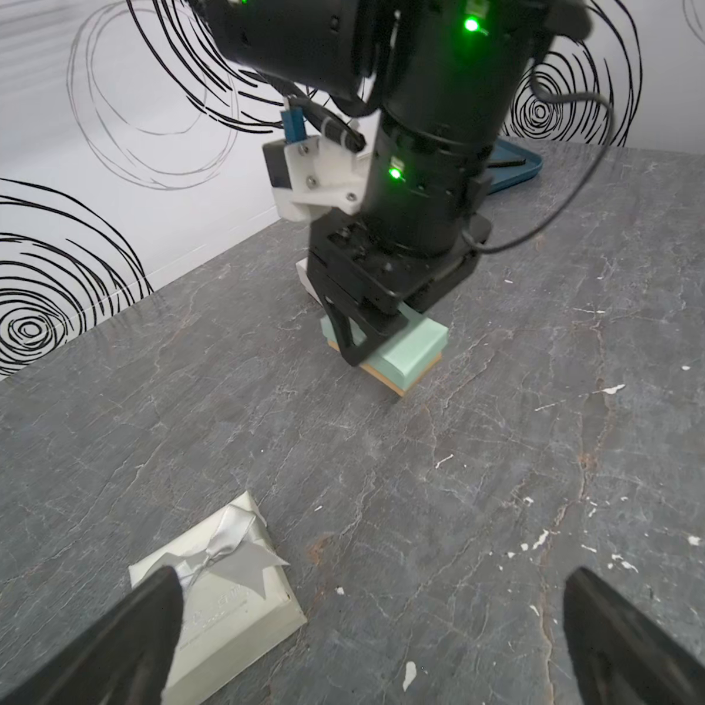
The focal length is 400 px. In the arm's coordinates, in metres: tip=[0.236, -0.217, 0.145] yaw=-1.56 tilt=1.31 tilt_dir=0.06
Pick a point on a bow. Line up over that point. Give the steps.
Bow: pixel (230, 536)
Spot straight below the gripper: (431, 699)
Offset right in the image ~ -0.102 m
Offset up in the image ~ 0.064 m
Image right, in the arm's axes = (cos(yaw), sin(yaw)) = (cos(-1.56), sin(-1.56)) = (0.011, -1.000)
Image up, in the arm's axes = (-sin(yaw), cos(yaw)) = (1.000, 0.011)
Move = offset right * image right + offset up * image up = -0.102 * (0.011, -1.000) + 0.064 * (1.000, 0.011) = (0.063, 0.103) m
Target = tip + move = (0.236, -0.217) + (0.063, 0.103) = (0.299, -0.114) m
Length of the move = sqrt(0.063**2 + 0.103**2) = 0.121 m
Lined up already (within 0.02 m)? 0.121 >= 0.02, so no
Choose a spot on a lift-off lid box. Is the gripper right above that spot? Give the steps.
Lift-off lid box: pixel (409, 360)
Spot straight below the gripper: (431, 699)
Offset right in the image ~ 0.009 m (measured in the arm's xy plane; from this camera angle, the point appears left of the landing spot)
Offset up in the image ~ 0.157 m
Image right, in the arm's axes = (cos(yaw), sin(yaw)) = (cos(-1.56), sin(-1.56)) = (0.011, -1.000)
Image up, in the arm's axes = (-sin(yaw), cos(yaw)) = (1.000, 0.011)
Move = offset right * image right + offset up * image up = 0.009 * (0.011, -1.000) + 0.157 * (1.000, 0.011) = (0.157, -0.007) m
Target = tip + move = (0.236, -0.217) + (0.157, -0.007) = (0.393, -0.224) m
Length of the move = sqrt(0.157**2 + (-0.007)**2) = 0.157 m
Lined up (within 0.02 m)? 0.157 >= 0.02, so no
